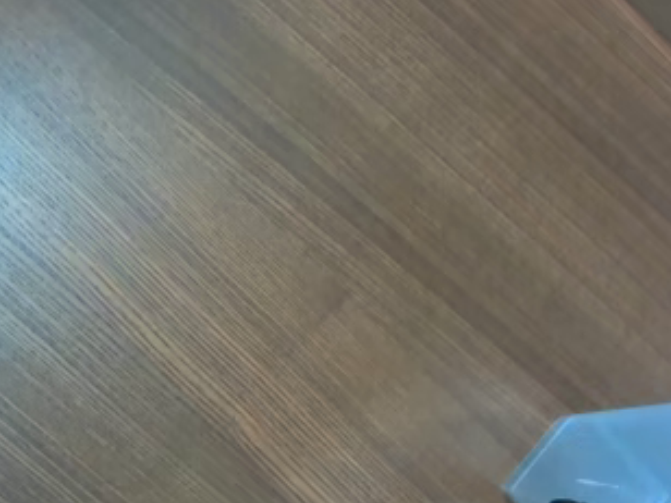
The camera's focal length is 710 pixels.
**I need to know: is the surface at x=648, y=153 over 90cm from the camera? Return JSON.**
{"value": false}

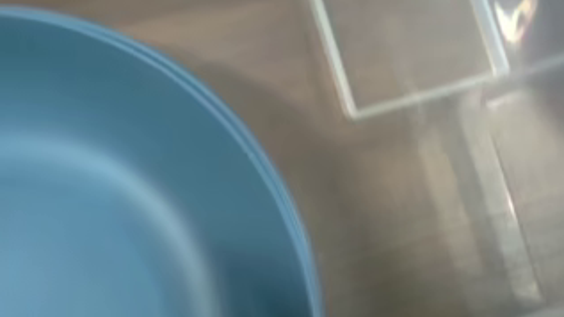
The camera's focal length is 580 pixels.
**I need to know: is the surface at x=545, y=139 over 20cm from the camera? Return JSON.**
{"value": true}

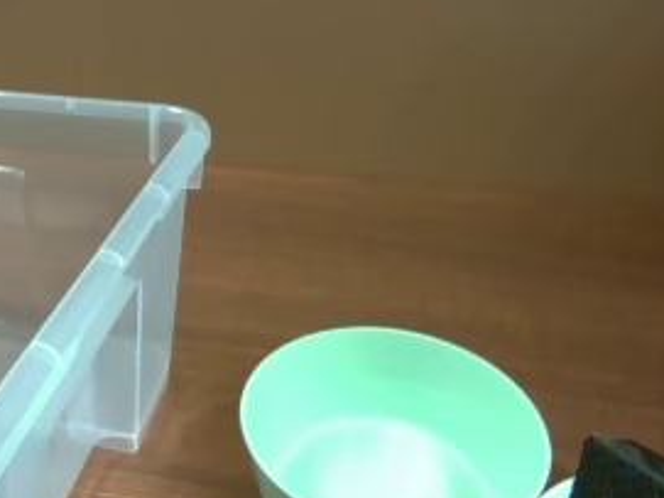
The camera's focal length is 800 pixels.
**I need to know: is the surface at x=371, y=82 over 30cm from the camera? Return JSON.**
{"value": true}

